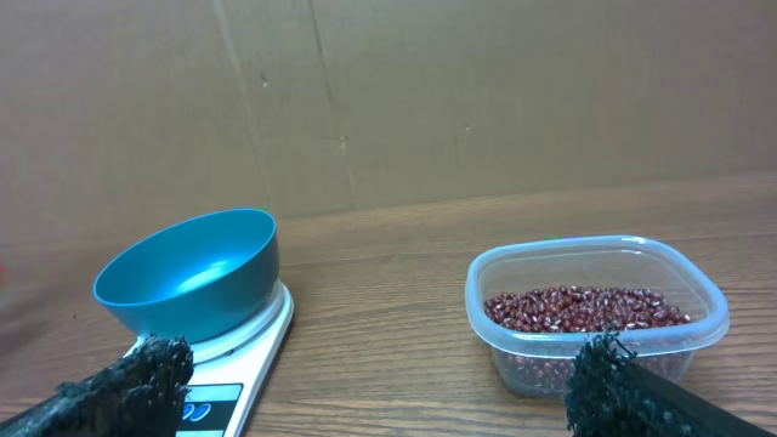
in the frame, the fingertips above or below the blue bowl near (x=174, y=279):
below
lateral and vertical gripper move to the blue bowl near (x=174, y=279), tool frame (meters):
left 0.23, down 0.17
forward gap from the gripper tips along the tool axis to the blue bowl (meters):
0.29
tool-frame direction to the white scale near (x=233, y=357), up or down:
down
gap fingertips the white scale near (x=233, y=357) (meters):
0.30
